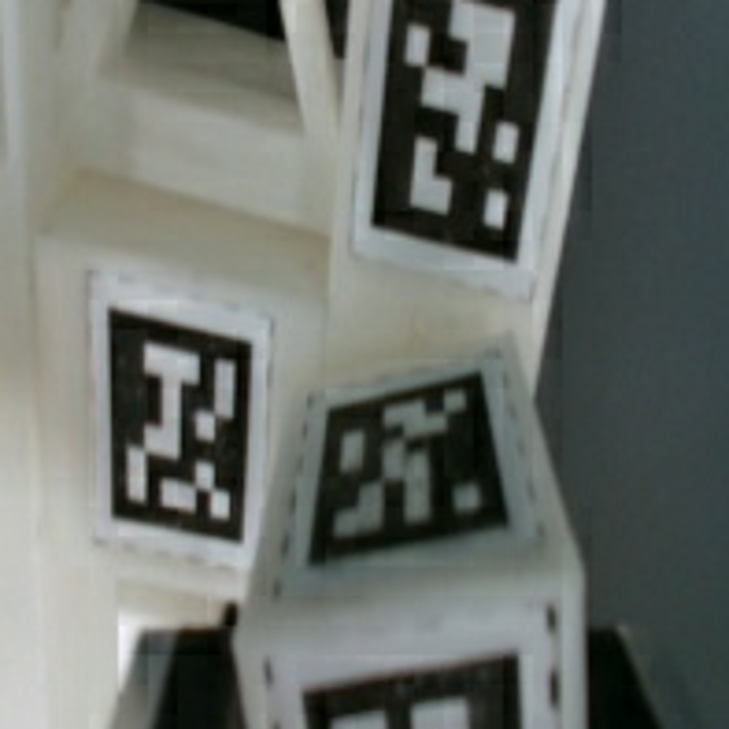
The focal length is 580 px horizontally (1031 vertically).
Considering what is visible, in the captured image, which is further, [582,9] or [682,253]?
[682,253]

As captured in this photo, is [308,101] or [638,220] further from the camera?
[638,220]

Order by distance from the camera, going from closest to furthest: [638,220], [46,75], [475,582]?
[475,582], [46,75], [638,220]

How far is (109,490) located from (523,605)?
0.064 m

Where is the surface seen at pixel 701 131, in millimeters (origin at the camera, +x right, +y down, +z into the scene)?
(100, -39, 174)

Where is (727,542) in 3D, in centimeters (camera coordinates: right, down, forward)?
(13.2, 3.6, 21.4)

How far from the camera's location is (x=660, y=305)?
18.9 cm

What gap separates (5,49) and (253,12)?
94mm

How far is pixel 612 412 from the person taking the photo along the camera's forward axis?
199 mm

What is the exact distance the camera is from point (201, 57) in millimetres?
99

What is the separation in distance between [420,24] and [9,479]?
0.234ft

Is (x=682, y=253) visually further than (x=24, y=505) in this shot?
Yes

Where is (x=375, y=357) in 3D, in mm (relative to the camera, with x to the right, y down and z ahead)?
(2, -1, 86)

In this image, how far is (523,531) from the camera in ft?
0.196

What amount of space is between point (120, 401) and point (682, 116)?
0.162 metres

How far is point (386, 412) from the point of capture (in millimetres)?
76

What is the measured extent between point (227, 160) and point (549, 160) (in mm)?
46

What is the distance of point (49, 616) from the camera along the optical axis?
3.79 inches

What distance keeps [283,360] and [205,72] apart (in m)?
0.030

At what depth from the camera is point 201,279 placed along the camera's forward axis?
0.083 metres

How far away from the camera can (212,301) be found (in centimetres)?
8.3

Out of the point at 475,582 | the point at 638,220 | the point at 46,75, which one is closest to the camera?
the point at 475,582

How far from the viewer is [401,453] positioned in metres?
0.070
